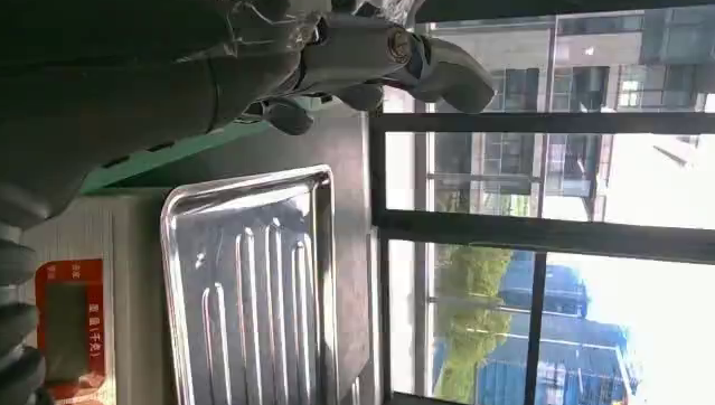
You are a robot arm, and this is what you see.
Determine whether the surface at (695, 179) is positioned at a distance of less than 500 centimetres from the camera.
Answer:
yes
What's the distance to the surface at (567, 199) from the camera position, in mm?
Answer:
2734 millimetres or so.
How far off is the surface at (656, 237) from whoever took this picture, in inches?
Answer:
The depth is 100.2 inches.
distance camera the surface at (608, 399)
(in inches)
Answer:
About 113.2 inches.
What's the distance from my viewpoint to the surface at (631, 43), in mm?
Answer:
Depth: 2466 millimetres.
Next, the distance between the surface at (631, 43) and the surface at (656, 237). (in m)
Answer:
That's roughly 1.038 metres.
